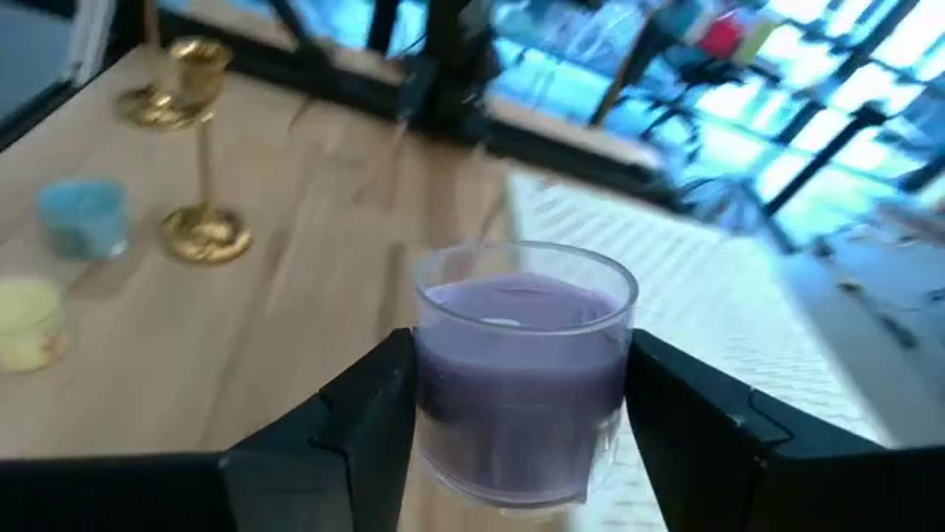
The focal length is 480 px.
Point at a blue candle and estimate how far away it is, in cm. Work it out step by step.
Location: (81, 215)
Edge pixels: (82, 179), (82, 259)
Span in the image = 259 - 179 = 80 px
True span ~ 5.9 cm
Distance = focal length * true span / span in the image = 480 * 5.9 / 80 = 35.4 cm
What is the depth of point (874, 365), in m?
2.284
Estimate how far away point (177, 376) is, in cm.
31.7
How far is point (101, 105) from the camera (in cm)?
46.1
